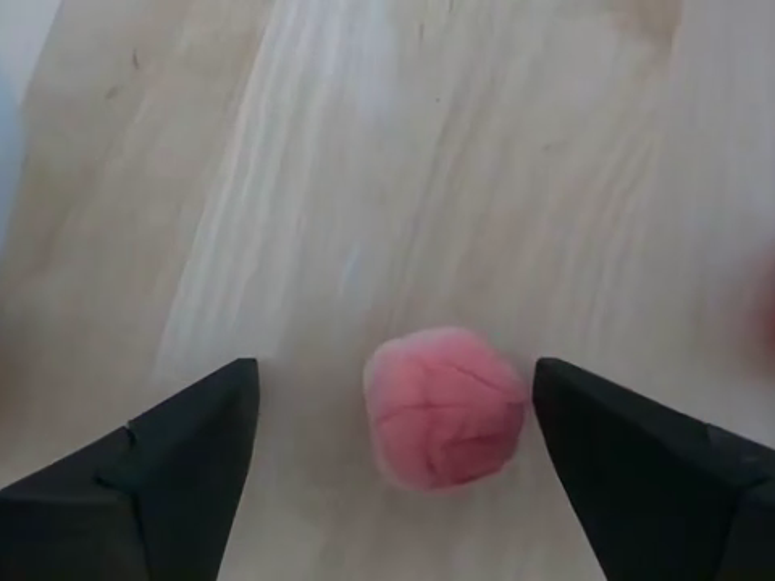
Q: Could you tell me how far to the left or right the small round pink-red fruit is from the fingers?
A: 0.8 cm to the right
